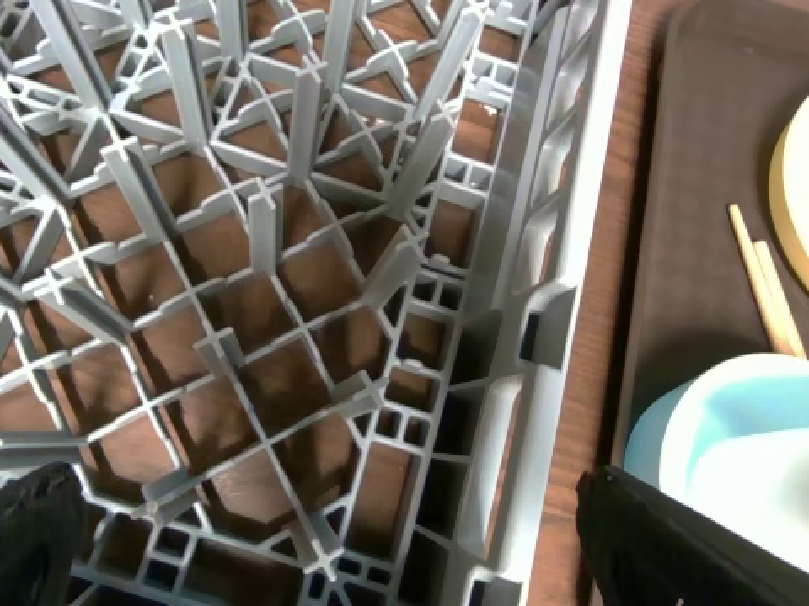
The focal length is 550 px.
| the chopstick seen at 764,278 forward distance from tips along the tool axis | 20.4 cm |
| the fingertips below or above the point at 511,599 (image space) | above |
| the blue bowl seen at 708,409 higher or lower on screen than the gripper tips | higher |
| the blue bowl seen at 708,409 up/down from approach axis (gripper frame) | down: 8.3 cm |
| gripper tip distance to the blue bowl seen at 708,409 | 23.8 cm |
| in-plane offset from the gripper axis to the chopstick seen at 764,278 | right: 24.2 cm, down: 4.7 cm |
